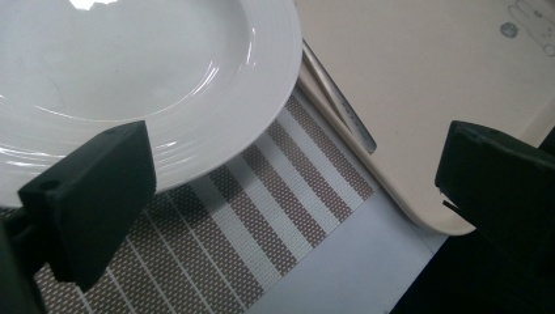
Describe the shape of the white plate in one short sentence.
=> The white plate is round.
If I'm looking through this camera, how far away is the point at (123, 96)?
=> 6.0 in
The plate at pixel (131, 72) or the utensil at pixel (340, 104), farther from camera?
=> The utensil
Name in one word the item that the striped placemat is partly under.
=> Plate
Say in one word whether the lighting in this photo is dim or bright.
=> Dim
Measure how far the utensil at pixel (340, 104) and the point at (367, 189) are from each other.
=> 2.4 in
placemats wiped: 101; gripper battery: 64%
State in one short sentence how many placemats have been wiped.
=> 101 placemats have been wiped.
